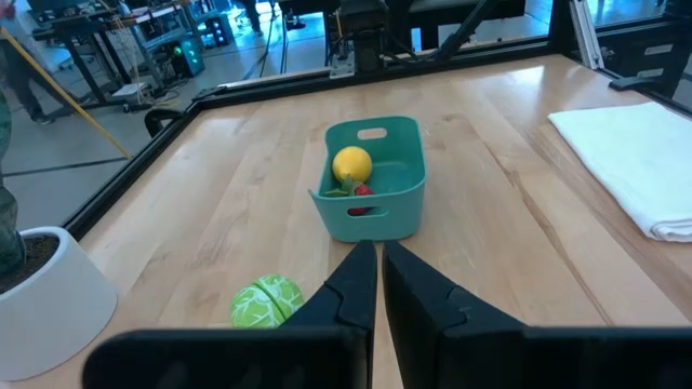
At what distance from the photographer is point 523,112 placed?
48.6cm

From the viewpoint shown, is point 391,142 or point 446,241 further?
point 391,142

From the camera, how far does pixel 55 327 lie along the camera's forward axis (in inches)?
10.15

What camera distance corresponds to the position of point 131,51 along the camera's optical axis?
3966mm

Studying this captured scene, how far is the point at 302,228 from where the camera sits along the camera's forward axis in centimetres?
35.7

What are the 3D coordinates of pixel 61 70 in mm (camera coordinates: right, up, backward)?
(-3241, 1437, -3899)

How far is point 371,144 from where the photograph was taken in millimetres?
412

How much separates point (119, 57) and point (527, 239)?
4948 mm

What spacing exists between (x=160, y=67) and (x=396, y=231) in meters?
5.038

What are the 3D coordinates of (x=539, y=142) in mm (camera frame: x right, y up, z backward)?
(228, 67, -418)

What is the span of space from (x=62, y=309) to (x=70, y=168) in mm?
3405

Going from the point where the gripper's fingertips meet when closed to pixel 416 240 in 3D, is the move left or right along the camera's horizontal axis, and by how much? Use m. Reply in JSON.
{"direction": "right", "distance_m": 0.051}

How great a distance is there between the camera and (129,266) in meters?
0.352

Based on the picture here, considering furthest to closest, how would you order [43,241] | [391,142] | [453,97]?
[453,97] > [391,142] > [43,241]

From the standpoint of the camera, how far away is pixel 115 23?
3.560 m

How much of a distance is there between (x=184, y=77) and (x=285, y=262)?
4.972 meters

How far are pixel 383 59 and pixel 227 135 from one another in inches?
13.40

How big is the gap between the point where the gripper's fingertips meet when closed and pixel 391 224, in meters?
0.192

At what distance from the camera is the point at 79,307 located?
0.272 meters

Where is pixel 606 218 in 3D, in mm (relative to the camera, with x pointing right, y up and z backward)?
(220, -18, -297)

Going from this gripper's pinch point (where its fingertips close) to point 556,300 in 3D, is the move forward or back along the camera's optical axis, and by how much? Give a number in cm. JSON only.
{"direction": "forward", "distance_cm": 13.3}

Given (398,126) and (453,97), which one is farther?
(453,97)

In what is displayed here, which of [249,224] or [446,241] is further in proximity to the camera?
[249,224]

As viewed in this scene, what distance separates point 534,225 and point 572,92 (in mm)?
326

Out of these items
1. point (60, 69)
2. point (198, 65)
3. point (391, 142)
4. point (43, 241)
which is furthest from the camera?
point (198, 65)

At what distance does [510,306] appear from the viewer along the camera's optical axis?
0.245m

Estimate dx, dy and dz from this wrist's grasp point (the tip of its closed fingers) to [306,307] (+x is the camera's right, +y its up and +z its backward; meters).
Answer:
(-0.018, -0.001, 0.044)
